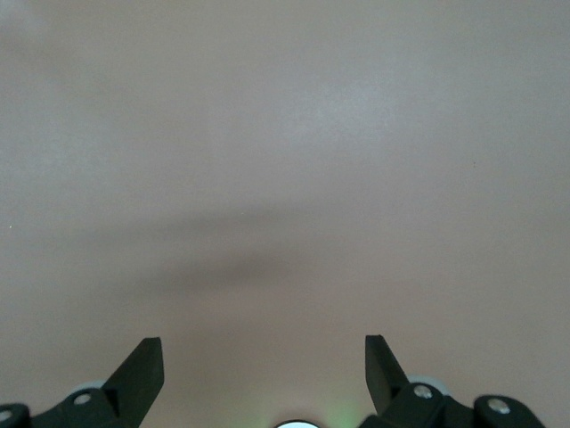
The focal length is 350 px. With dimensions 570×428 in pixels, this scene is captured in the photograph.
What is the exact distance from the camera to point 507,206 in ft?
2.055

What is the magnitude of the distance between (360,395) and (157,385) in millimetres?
653

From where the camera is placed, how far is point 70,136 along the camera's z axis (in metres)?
0.627

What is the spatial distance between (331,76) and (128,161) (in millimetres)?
398

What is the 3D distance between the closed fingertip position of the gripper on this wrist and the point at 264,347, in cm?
56.0

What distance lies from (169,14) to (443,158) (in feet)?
1.774

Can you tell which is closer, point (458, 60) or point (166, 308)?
point (458, 60)

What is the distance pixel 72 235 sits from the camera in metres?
0.661

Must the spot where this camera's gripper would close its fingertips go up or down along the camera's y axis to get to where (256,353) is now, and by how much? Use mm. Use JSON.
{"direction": "down", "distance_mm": 216}

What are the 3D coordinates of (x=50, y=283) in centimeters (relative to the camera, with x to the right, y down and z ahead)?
(-47.1, 13.4, 67.8)

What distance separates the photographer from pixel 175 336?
686 millimetres

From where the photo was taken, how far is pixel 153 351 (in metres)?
0.140

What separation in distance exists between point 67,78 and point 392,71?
57.5cm

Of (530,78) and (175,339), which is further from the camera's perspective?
(175,339)

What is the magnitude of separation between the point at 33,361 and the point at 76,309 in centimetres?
15.1

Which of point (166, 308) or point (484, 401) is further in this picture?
point (166, 308)

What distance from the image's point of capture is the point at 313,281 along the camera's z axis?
66.1 cm

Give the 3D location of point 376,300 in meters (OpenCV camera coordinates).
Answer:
(0.172, 0.165, 0.664)

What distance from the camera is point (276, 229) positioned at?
2.121 ft

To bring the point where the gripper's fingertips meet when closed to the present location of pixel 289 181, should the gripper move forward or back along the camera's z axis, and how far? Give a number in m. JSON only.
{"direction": "forward", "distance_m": 0.467}

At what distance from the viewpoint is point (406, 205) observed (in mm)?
632

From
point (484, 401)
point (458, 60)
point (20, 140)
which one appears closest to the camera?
point (484, 401)

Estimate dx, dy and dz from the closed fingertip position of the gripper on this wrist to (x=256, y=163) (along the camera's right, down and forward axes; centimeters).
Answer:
(-4.4, -15.4, 46.3)

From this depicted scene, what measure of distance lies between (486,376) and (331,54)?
690mm

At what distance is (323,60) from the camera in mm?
593

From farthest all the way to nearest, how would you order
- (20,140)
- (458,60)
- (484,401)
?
(20,140) > (458,60) > (484,401)

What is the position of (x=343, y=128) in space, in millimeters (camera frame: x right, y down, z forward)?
(100, -154, 613)
